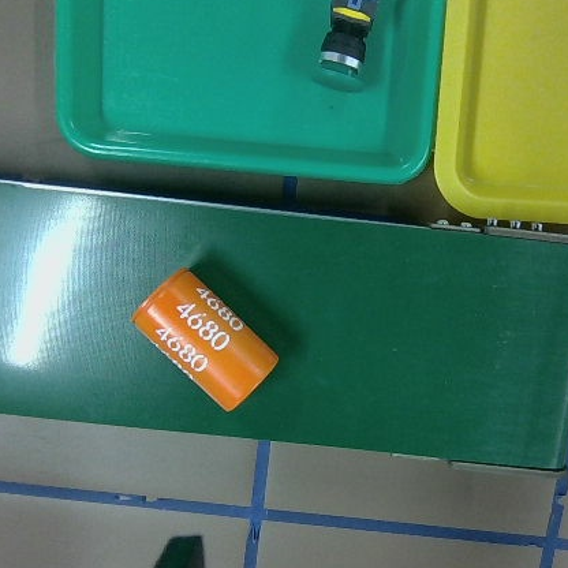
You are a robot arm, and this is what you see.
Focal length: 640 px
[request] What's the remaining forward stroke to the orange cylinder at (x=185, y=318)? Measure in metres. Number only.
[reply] 0.23
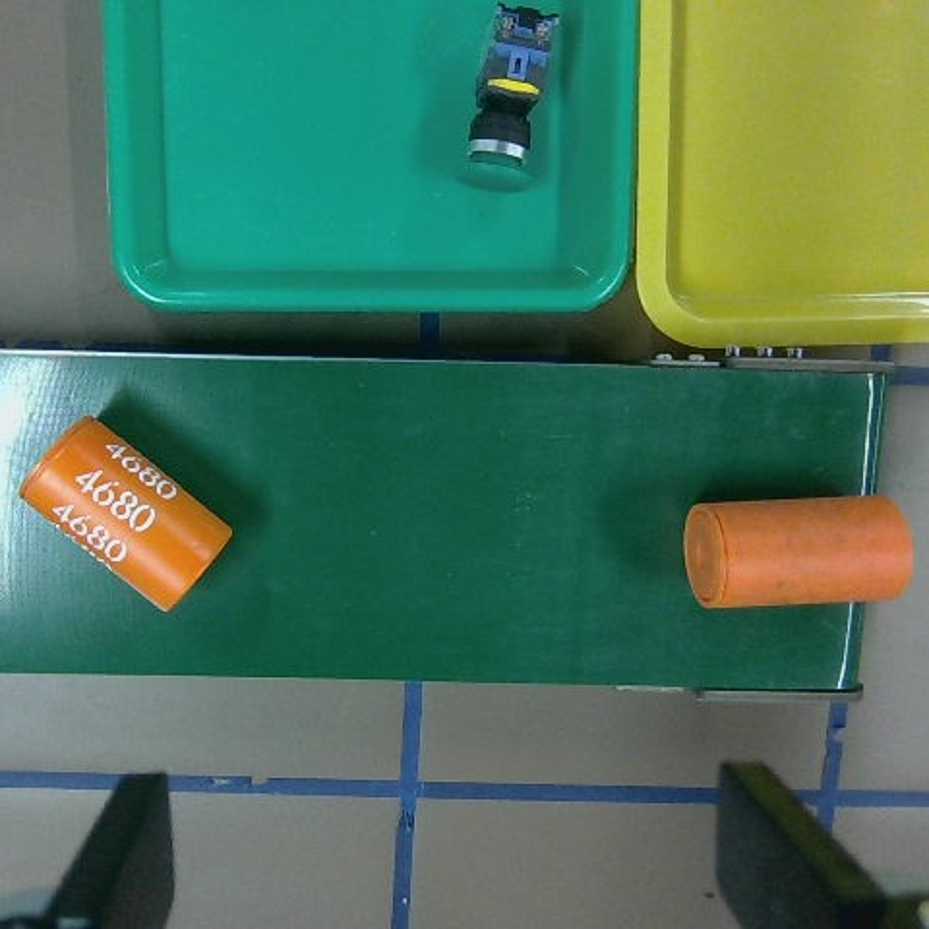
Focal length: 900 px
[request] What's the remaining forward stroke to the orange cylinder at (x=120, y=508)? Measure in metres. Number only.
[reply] 0.23
